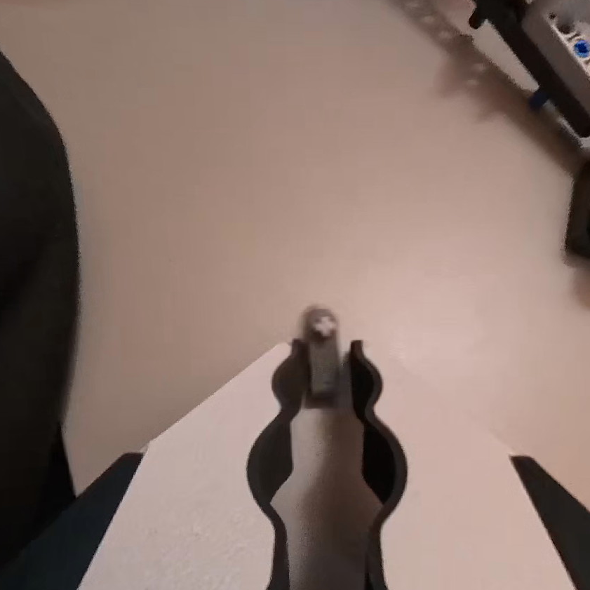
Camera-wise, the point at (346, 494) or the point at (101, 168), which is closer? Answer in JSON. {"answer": "point at (346, 494)"}
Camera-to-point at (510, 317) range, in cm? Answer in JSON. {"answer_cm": 16.1}
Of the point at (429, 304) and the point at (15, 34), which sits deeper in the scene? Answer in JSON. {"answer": "point at (15, 34)"}
